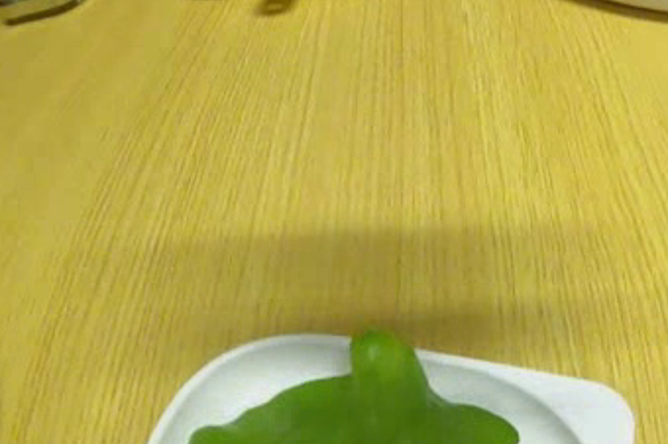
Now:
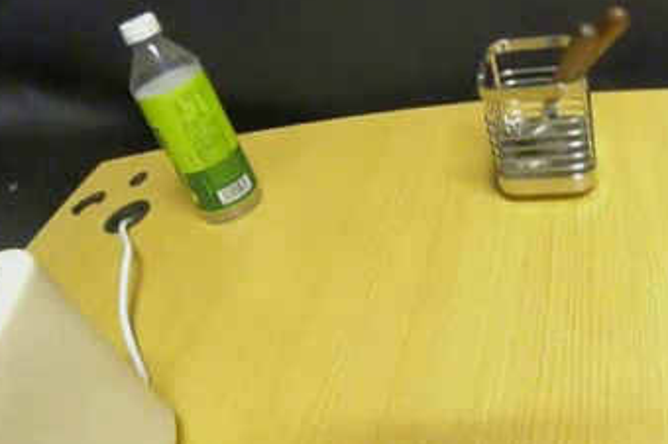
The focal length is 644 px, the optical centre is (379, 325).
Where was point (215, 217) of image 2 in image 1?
out of view
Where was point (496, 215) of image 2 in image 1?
out of view
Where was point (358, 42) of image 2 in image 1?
out of view
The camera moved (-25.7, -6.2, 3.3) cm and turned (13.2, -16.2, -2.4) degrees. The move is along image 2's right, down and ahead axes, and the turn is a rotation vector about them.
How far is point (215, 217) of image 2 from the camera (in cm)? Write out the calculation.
Same point in image 1: out of view, so can't triangulate
Depth: about 56.2 cm
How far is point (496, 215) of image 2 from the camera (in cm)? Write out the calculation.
Same point in image 1: out of view, so can't triangulate
Depth: about 46.6 cm
